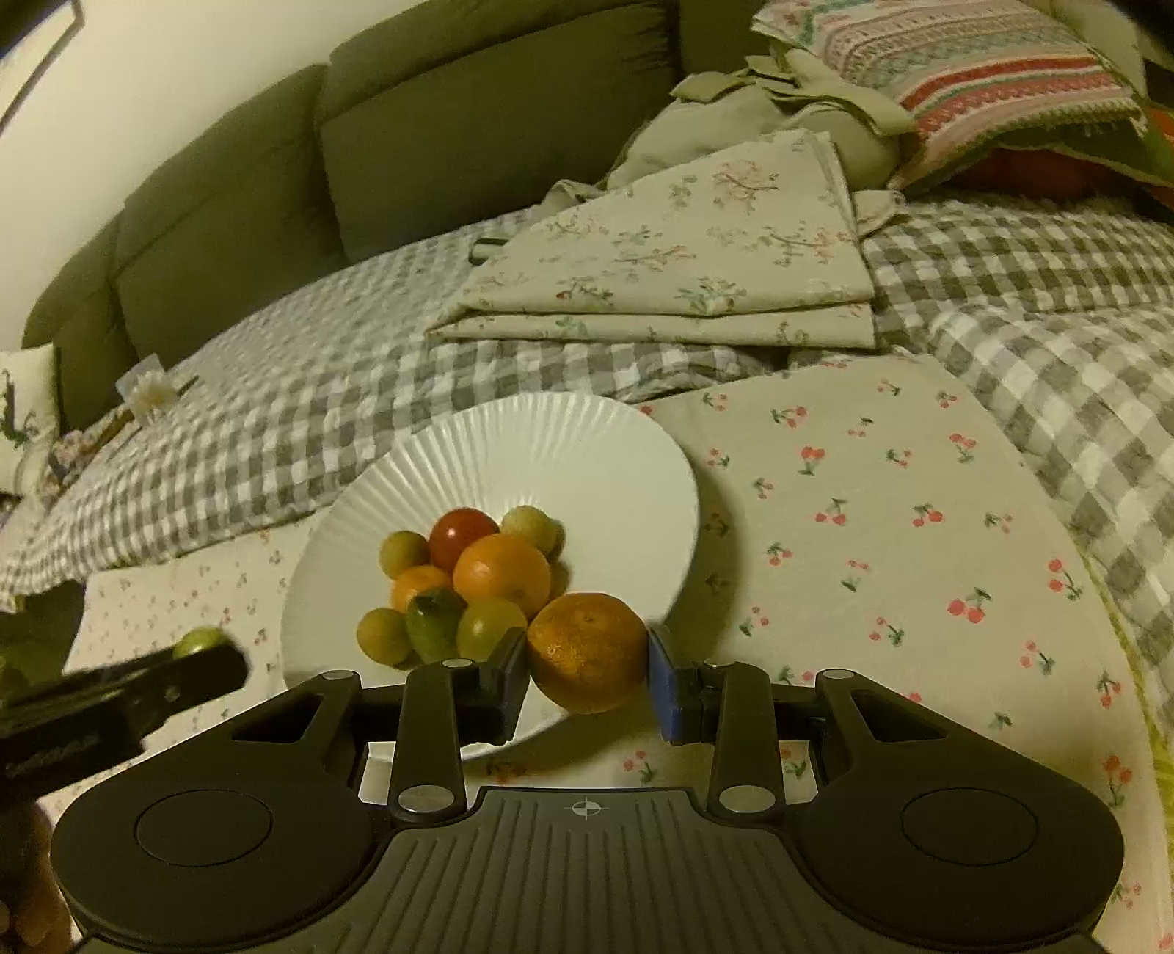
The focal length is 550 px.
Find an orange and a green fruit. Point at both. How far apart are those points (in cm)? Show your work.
Orange: pixel (587, 651), depth ≈ 12.0 cm
Green fruit: pixel (197, 641), depth ≈ 14.9 cm
Difference in the image plane ≈ 13.4 cm
Depth difference = 14.9 − 12.0 = 2.9 cm
Distance = √(difference in the image plane² + depth difference²) = √(13.4² + 2.9²) = 13.7 cm
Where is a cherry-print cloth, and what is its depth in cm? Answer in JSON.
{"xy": [880, 528], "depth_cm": 21.0}
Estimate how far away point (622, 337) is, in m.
0.327
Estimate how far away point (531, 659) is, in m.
0.124
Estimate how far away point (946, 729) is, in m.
0.063
